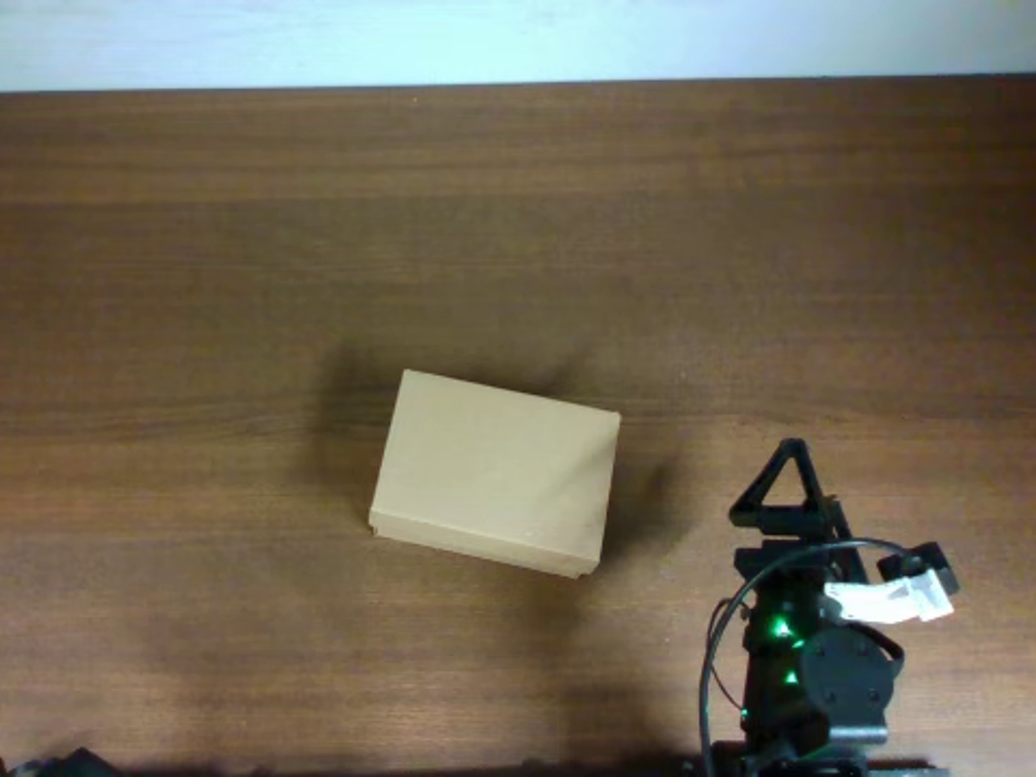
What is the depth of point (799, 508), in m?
0.688
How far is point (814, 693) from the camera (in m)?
0.586
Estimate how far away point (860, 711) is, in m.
0.582
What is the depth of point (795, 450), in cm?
72.5
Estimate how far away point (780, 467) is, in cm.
72.3
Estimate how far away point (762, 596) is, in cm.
70.7
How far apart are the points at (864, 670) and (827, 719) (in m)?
0.040
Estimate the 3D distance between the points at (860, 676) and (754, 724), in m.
0.100
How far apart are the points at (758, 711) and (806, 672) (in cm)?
8.2
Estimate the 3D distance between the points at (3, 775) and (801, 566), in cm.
54.3
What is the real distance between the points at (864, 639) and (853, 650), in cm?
1.0
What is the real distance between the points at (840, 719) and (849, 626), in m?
0.058
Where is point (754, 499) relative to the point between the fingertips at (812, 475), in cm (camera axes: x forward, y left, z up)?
-5.2, 6.5, -1.3
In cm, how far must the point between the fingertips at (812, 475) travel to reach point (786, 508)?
8.6
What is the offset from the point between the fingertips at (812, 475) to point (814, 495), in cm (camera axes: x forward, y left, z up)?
-8.0, 3.3, -0.6
